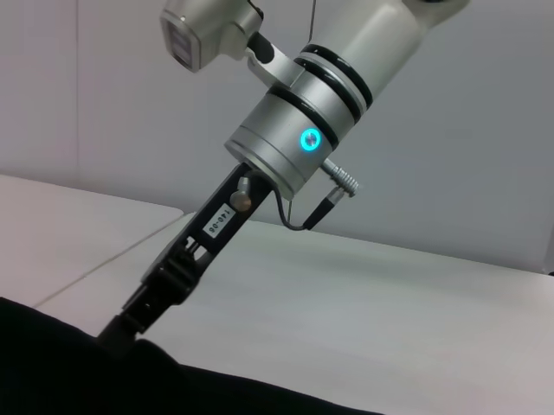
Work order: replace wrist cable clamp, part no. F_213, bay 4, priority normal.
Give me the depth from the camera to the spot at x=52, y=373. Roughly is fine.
I'd estimate 407 millimeters.

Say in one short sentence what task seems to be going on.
A robot arm seems to be holding its black gripper down at some dark material above a white surface.

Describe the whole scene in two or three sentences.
A silver and white robot arm reaches down from the top of the view, with a black tool on its end and a glowing blue ring on its side. Dark material fills the bottom of the view, in front of a white surface. A plain pale wall stands behind it.

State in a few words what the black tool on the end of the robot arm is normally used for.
Gripping and handling objects.

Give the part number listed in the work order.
The part number is F_213.

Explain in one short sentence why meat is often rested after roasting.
Resting lets the juices settle back through the meat so that fewer run out when it is carved.

